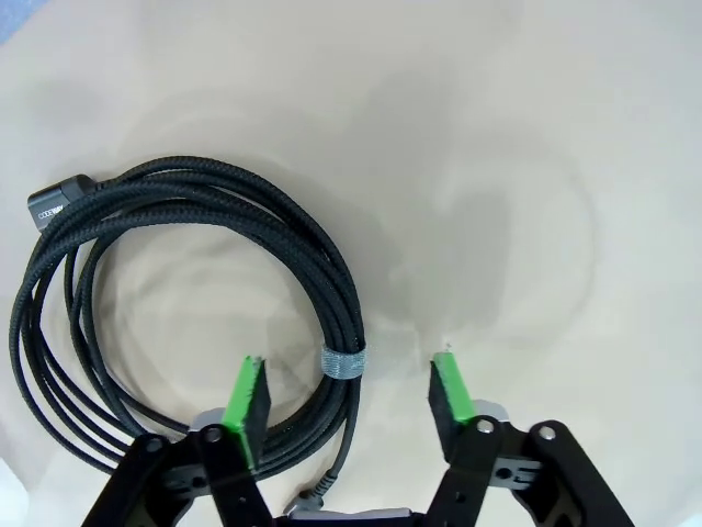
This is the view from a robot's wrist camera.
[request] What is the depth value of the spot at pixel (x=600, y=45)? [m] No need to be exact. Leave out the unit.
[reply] 0.12
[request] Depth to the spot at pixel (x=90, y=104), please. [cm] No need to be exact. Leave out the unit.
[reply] 12
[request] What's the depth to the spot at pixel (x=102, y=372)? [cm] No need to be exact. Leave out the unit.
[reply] 15
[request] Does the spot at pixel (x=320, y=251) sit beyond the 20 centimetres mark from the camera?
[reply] No
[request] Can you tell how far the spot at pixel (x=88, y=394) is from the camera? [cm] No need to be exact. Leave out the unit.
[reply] 16
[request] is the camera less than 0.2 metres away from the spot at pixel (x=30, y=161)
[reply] Yes
